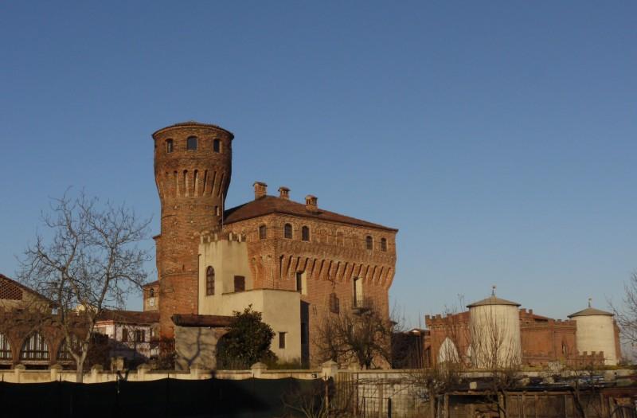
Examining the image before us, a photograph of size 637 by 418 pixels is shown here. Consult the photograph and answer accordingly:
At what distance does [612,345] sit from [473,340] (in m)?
12.3

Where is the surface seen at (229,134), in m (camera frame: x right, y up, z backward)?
(-5.49, 4.62, -45.72)

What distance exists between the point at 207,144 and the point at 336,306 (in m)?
12.7

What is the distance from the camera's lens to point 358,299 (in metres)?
47.7

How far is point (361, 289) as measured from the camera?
157 feet

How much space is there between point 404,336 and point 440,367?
27.6m

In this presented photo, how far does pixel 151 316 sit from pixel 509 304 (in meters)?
24.1

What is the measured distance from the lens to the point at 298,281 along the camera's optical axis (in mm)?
44688

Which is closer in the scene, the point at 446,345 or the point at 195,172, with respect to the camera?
the point at 446,345

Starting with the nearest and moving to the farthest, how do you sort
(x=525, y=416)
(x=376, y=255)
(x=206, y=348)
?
(x=525, y=416)
(x=206, y=348)
(x=376, y=255)

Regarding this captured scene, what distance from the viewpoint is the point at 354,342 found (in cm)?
4025

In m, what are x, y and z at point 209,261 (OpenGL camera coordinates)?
(-6.38, -3.09, -43.47)

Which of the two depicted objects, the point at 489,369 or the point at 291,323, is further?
the point at 291,323

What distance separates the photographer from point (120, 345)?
4716 centimetres

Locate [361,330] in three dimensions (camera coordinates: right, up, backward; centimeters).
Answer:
(247, -693, -4209)

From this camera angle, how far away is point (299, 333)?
4106cm

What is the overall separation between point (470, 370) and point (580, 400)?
17.4 feet

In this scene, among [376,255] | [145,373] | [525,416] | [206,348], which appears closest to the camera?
[525,416]

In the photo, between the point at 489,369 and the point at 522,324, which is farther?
the point at 522,324

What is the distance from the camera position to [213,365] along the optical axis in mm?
37875

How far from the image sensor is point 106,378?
99.7ft

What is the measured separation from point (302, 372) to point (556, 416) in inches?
471

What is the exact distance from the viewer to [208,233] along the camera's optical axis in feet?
145
